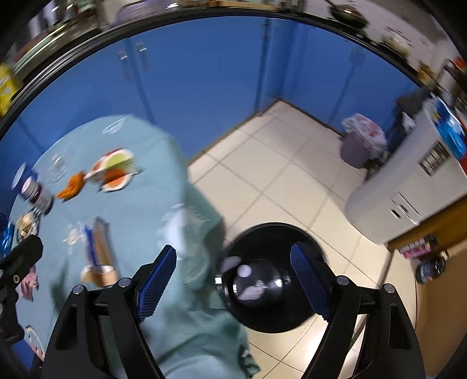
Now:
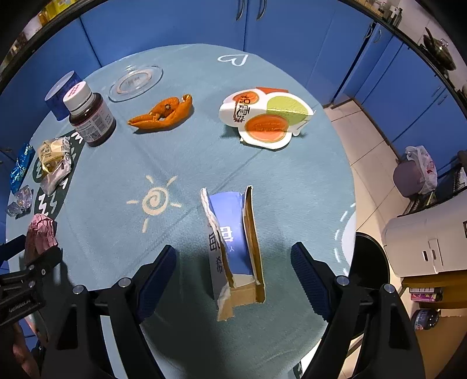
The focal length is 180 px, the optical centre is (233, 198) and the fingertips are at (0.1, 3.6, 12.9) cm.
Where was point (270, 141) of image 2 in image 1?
[118, 184]
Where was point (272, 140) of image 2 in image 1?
[118, 183]
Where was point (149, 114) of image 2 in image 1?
[66, 188]
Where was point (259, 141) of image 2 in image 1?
[112, 187]
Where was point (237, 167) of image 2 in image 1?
[102, 207]
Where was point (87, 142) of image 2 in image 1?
[41, 212]
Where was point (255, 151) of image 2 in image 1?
[112, 194]
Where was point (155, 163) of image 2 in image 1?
[71, 216]
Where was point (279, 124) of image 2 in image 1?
[119, 172]
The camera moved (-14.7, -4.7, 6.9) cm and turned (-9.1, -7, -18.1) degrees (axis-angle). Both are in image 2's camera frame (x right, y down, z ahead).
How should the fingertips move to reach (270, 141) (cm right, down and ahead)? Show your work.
Same point in image 1: (118, 184)
Lens distortion: too large to triangulate
Depth ≈ 14.8 cm
Right of the camera ≈ 3.2 cm
Down from the camera ≈ -4.9 cm
From the fingertips = (right, down, depth) − fingertips = (3.2, -4.9, 14.8) − (0.1, 3.6, 12.9) = (3.1, -8.5, 1.9) cm
Between the fingers? no
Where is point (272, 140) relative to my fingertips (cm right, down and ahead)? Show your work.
Same point in image 1: (118, 183)
Lens distortion: too large to triangulate
Depth ≈ 14.9 cm
Right of the camera ≈ 3.4 cm
Down from the camera ≈ -5.0 cm
From the fingertips = (right, down, depth) − fingertips = (3.4, -5.0, 14.9) − (0.1, 3.6, 12.9) = (3.3, -8.6, 2.0) cm
Between the fingers? no
